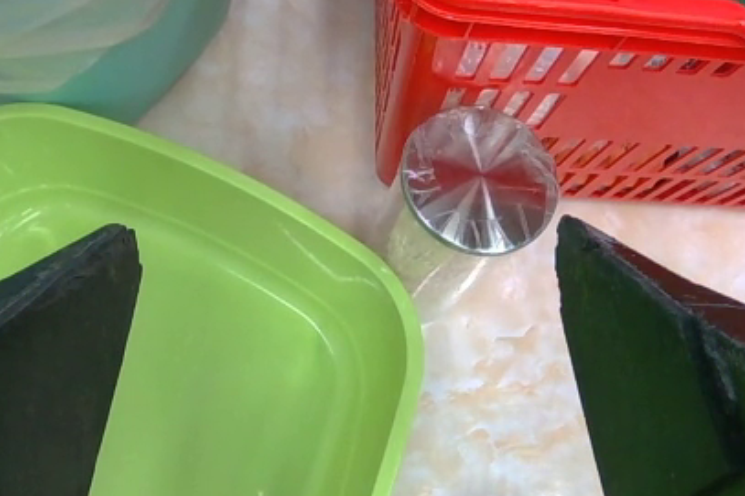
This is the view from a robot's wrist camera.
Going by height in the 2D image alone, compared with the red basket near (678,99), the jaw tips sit lower.
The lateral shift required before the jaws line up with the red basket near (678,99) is 15.1 cm to the right.
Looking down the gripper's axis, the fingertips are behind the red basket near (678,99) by 14.4 cm.
